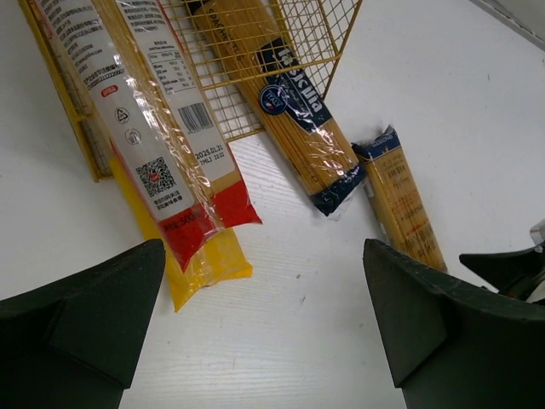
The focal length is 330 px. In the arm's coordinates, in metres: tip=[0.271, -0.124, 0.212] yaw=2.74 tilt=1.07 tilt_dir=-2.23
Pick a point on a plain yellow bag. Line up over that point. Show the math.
Plain yellow bag: pixel (204, 264)
Spot straight below the gripper: (205, 247)
Offset right in the image ≈ 0.012 m
Offset up in the image ≈ -0.015 m
Image right, in the arm's axes = (cos(yaw), sin(yaw)) = (cos(2.74), sin(2.74)) = (-0.920, 0.391)
Image up, in the arm's axes = (-sin(yaw), cos(yaw)) = (-0.391, -0.920)
Move = offset right × image right + offset up × image up = 0.012 × (-0.920, 0.391) + (-0.015) × (-0.391, -0.920) = (-0.005, 0.018) m
Goal = tip + move = (0.271, -0.124) + (-0.005, 0.018) = (0.266, -0.106) m
Distance to move = √((-0.005)² + 0.018²) = 0.019 m
Lined up to begin with (within 0.02 m)? 0.019 < 0.02, so yes
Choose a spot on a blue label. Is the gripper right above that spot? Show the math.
Blue label: pixel (289, 102)
Spot straight below the gripper: (205, 247)
Offset right in the image ≈ 0.099 m
Offset up in the image ≈ 0.153 m
Image right, in the arm's axes = (cos(yaw), sin(yaw)) = (cos(2.74), sin(2.74)) = (-0.920, 0.391)
Image up, in the arm's axes = (-sin(yaw), cos(yaw)) = (-0.391, -0.920)
Move = offset right × image right + offset up × image up = 0.099 × (-0.920, 0.391) + 0.153 × (-0.391, -0.920) = (-0.151, -0.102) m
Goal = tip + move = (0.271, -0.124) + (-0.151, -0.102) = (0.120, -0.226) m
Distance to move = √((-0.151)² + (-0.102)²) = 0.182 m
Lined up (within 0.02 m)? 0.182 ≥ 0.02, so no
